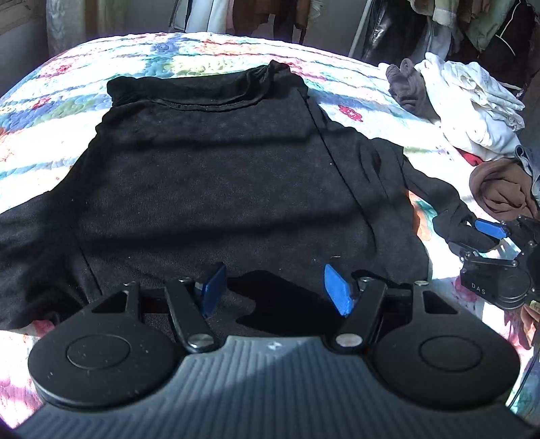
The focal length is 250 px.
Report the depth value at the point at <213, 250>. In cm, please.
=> 18.9 centimetres.
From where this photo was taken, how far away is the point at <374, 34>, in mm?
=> 912 millimetres.
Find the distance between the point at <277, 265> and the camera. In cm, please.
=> 19.2 centimetres.
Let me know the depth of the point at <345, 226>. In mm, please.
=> 230 millimetres.
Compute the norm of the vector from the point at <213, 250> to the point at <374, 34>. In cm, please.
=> 123.7 centimetres.
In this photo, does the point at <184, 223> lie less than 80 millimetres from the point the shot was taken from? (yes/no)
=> No.
